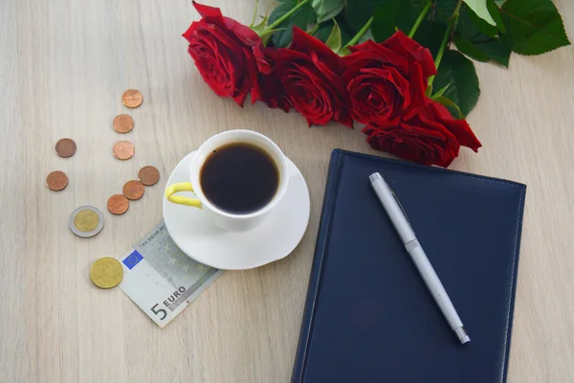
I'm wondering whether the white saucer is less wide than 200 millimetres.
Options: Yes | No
Yes

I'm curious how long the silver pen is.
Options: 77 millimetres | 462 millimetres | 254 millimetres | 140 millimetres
140 millimetres

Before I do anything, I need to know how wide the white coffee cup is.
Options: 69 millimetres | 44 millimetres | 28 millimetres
69 millimetres

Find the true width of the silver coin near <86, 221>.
25 millimetres

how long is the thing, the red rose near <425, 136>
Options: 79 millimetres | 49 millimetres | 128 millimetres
79 millimetres

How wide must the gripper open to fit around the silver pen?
11 millimetres

